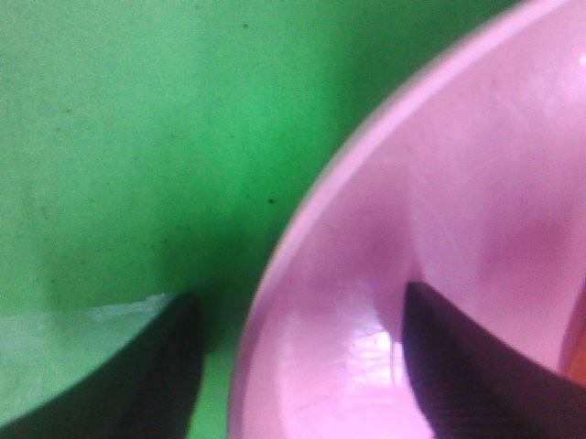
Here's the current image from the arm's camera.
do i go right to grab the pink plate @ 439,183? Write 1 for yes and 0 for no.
1
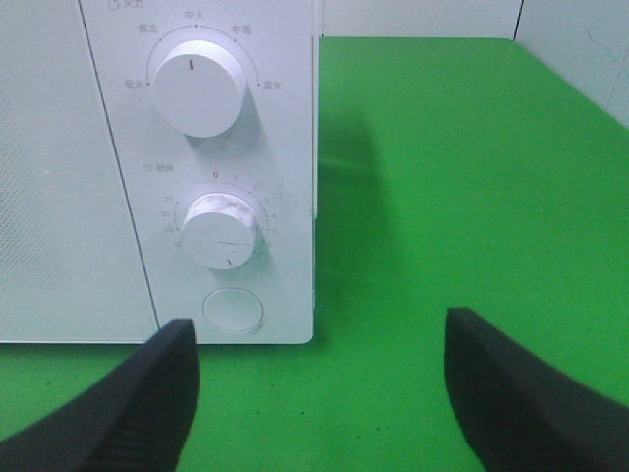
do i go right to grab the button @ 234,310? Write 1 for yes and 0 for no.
0
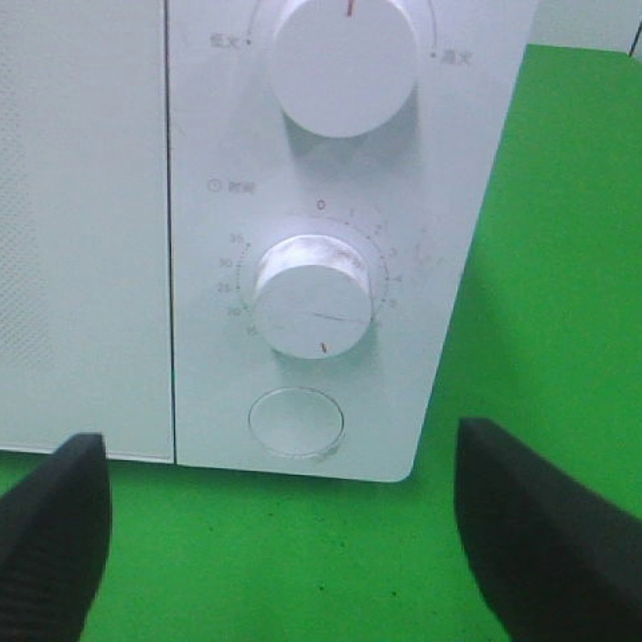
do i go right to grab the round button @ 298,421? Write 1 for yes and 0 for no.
1
